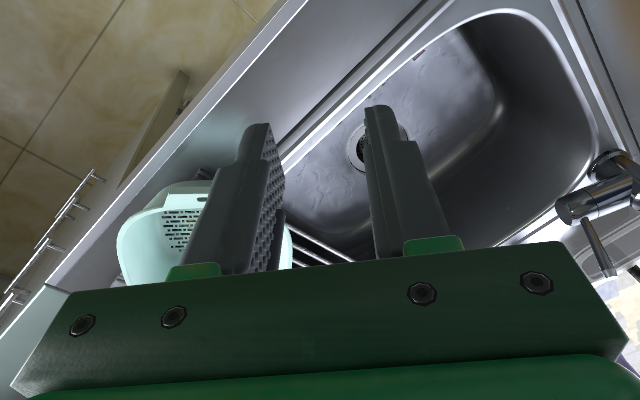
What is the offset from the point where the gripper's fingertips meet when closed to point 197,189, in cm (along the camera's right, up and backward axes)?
(-11.2, -1.3, -18.6)

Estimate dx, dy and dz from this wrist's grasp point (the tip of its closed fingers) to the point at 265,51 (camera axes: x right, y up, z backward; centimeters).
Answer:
(-5.2, 11.8, -19.9)

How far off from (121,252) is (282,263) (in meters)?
0.17

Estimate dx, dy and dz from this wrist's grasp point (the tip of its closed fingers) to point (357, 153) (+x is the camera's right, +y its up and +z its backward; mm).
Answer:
(68, 63, -530)

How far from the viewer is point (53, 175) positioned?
1.25 metres

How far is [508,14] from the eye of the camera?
36.7 cm

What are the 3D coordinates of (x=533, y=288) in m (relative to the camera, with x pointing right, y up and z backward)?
(0.033, -0.014, -0.058)

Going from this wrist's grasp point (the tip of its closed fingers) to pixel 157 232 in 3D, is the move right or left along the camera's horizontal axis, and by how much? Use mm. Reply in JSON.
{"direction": "left", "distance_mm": 192}

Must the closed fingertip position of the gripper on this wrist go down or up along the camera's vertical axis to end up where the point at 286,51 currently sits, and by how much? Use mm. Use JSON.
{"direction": "up", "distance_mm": 119}

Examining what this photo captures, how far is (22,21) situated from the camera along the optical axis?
0.98m

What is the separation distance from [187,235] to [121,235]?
107 millimetres

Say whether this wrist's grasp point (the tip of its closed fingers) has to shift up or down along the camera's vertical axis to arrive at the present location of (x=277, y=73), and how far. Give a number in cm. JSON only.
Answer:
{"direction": "up", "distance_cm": 10.2}

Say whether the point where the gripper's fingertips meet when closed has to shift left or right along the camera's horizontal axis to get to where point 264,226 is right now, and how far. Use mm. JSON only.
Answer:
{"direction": "left", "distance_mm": 19}

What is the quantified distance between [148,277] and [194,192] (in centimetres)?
15.3

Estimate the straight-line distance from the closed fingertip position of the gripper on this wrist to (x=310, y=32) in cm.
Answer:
23.7

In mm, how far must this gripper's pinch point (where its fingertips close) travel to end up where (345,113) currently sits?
259

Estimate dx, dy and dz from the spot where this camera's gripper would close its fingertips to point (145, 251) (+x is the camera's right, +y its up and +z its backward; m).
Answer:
(-0.195, -0.080, -0.260)

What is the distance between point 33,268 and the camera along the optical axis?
1104 millimetres

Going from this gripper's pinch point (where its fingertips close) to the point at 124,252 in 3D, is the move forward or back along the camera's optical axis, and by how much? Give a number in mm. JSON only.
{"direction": "forward", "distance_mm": 214}

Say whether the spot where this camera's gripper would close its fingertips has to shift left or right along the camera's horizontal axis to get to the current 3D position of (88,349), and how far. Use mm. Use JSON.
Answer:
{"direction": "left", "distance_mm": 41}
